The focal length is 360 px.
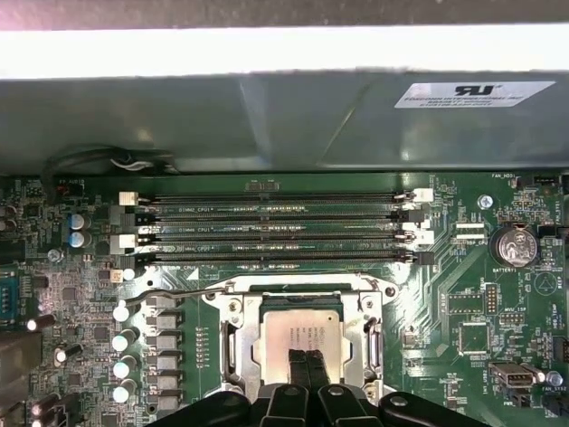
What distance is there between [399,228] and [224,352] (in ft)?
0.359

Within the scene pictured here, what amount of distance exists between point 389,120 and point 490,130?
37mm

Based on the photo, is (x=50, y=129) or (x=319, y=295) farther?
(x=319, y=295)

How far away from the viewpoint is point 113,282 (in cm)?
18.6

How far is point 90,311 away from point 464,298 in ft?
0.651

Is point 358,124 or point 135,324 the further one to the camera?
point 135,324

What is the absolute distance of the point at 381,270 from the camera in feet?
0.617

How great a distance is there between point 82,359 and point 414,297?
178 mm

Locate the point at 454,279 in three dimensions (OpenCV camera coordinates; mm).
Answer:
(90, 35, 189)

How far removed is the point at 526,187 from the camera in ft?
0.626

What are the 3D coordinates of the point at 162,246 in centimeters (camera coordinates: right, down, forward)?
(-6.3, 1.7, 18.5)

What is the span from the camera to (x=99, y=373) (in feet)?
0.607

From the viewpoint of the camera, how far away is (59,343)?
0.185 m

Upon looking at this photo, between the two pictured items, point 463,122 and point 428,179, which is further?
point 428,179

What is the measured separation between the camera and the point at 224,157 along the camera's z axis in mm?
167

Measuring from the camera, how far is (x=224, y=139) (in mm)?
134

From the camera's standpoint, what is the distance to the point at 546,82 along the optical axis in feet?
0.247

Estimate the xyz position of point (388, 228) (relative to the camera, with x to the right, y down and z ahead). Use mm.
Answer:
(54, 8, 186)

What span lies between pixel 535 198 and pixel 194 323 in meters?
0.194

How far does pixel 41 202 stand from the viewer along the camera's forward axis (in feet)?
0.616

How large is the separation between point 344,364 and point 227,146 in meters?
0.122
